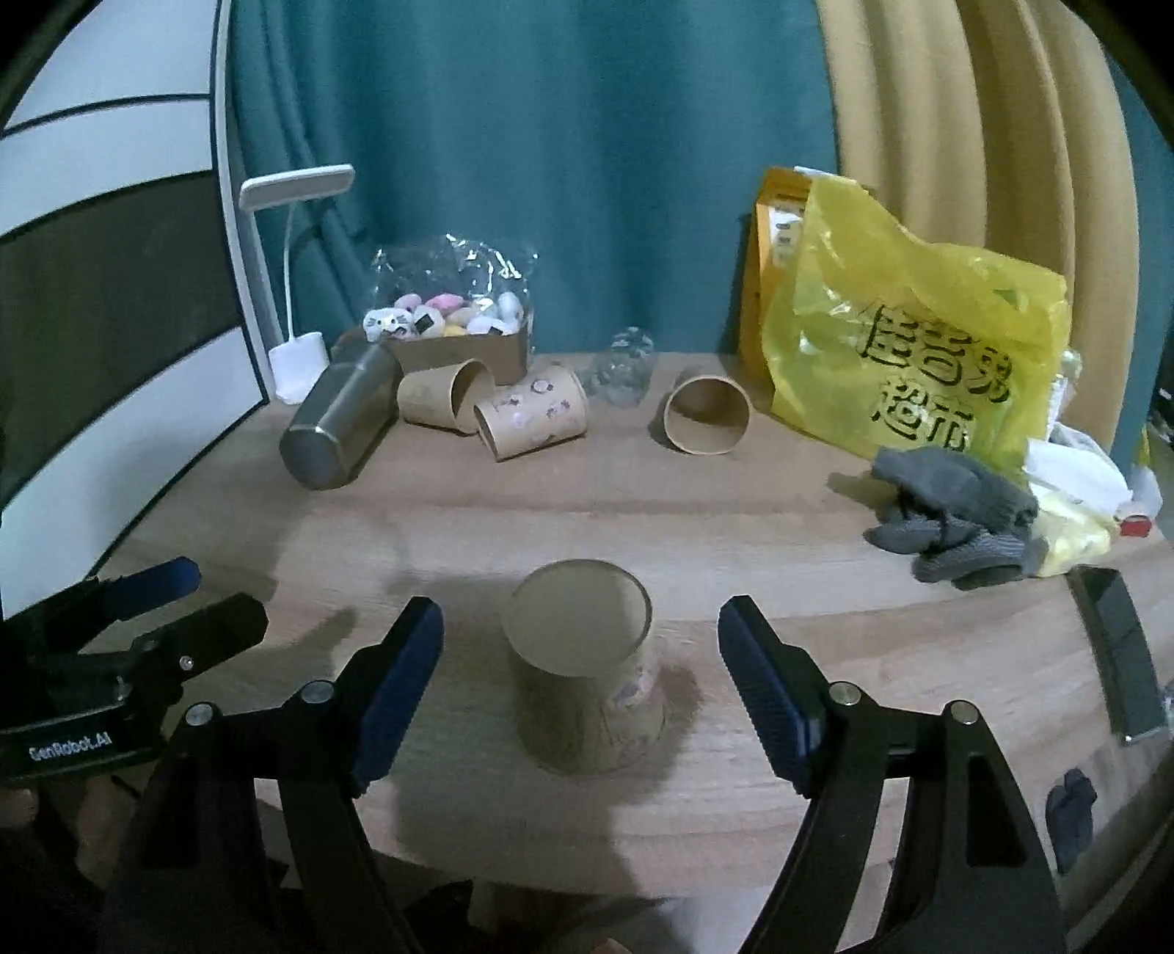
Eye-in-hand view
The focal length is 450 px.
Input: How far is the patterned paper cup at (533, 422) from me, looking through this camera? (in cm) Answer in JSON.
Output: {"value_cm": 36.7}
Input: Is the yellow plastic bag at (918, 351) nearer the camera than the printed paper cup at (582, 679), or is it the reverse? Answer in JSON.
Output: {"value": "printed paper cup"}
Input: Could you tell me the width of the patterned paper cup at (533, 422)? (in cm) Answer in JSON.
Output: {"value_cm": 5.8}
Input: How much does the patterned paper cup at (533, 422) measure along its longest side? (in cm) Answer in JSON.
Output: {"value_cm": 9.1}
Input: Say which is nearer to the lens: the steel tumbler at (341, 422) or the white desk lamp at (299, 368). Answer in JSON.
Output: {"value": "steel tumbler"}
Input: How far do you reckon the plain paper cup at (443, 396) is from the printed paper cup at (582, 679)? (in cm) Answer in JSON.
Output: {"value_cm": 32.8}
